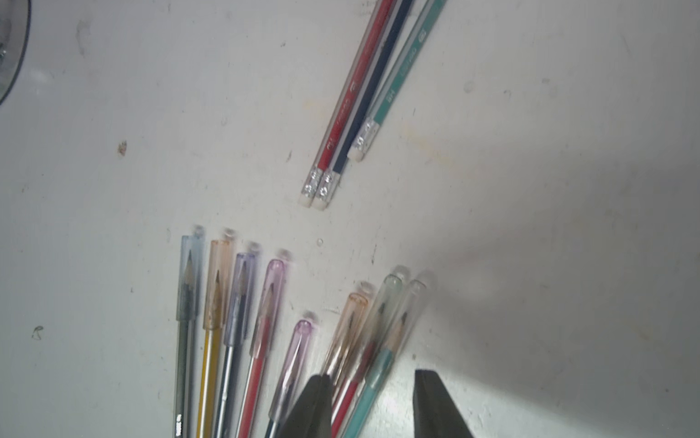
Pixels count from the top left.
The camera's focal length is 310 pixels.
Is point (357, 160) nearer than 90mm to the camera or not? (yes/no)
no
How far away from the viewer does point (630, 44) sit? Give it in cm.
11.2cm
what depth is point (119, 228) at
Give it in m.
0.216m
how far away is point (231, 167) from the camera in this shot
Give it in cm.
18.1cm
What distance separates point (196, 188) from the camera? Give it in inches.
7.5in
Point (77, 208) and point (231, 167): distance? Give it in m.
0.151m
